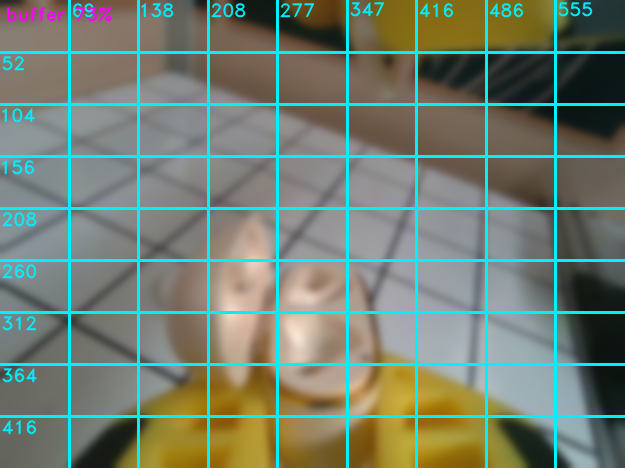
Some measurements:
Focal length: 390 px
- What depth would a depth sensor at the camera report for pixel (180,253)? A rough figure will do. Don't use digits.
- Thirty-six centimetres
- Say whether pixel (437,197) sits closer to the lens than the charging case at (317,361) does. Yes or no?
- No
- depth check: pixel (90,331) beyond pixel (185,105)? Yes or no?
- No
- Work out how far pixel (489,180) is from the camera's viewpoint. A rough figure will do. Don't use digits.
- Sixty-six centimetres
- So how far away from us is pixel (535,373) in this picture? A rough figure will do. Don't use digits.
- Thirty-four centimetres
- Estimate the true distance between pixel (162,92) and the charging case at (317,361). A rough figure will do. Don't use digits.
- Sixty-seven centimetres
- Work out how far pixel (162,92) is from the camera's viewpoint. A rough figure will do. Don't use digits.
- Sixty-four centimetres
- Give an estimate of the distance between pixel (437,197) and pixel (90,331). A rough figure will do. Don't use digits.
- Forty-six centimetres
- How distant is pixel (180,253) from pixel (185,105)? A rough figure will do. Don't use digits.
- Thirty-five centimetres
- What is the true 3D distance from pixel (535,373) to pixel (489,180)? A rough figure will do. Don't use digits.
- Forty centimetres
